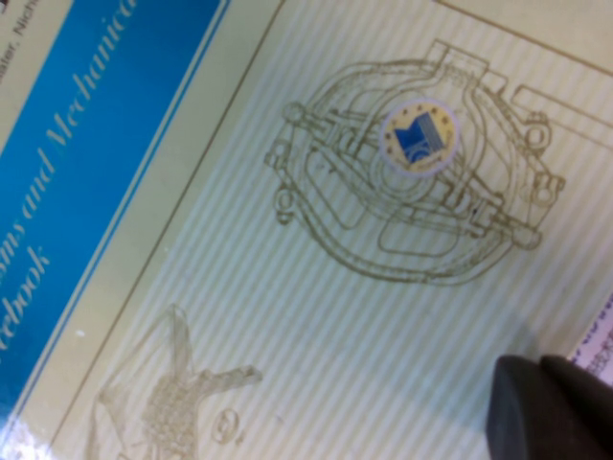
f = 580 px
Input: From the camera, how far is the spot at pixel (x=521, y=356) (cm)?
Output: Roughly 11.8 centimetres
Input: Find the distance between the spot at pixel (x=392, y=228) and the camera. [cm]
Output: Roughly 12.6 centimetres
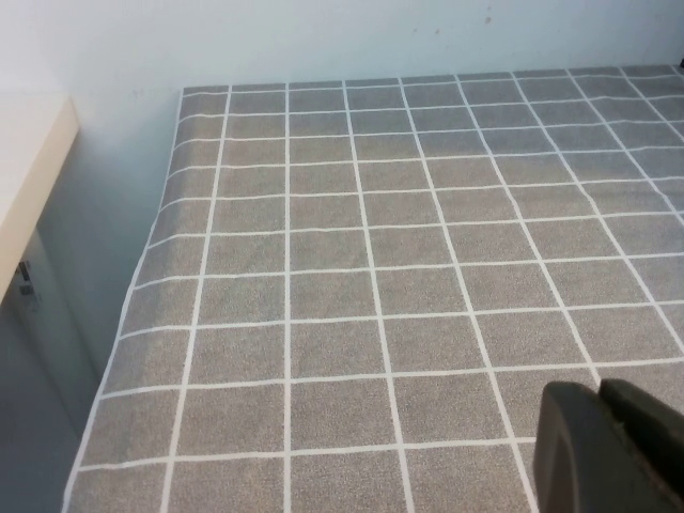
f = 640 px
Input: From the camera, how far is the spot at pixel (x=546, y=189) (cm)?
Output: Roughly 44.4 centimetres
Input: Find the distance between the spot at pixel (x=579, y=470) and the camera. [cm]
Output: Roughly 8.1 centimetres
